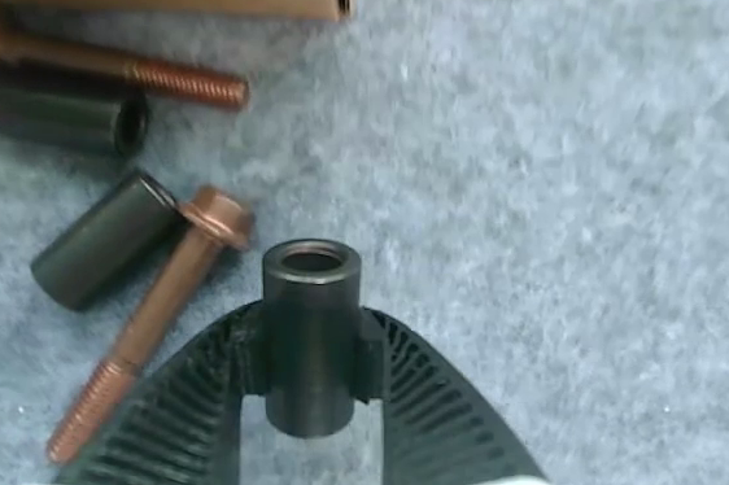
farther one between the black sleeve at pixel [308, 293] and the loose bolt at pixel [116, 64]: the loose bolt
